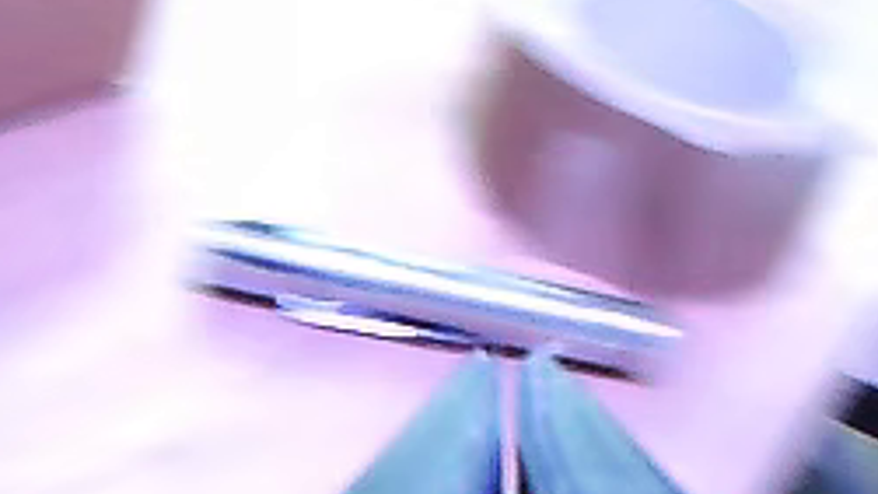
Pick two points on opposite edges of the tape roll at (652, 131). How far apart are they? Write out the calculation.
Physical size ≈ 8.8 cm
Edges: (483, 82), (819, 166)
Apparent size = √((819 - 483)² + (166 - 82)²) = 346 px
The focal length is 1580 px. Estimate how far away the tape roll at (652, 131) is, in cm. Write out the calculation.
Distance = focal length · physical size / apparent size = 1580 · 8.8 / 346 = 40.2 cm
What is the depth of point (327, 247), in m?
0.360
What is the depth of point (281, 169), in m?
0.409
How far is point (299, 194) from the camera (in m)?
0.401
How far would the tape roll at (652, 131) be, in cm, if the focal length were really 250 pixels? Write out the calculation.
Distance = focal length · physical size / apparent size = 250 · 8.8 / 346 = 6.4 cm
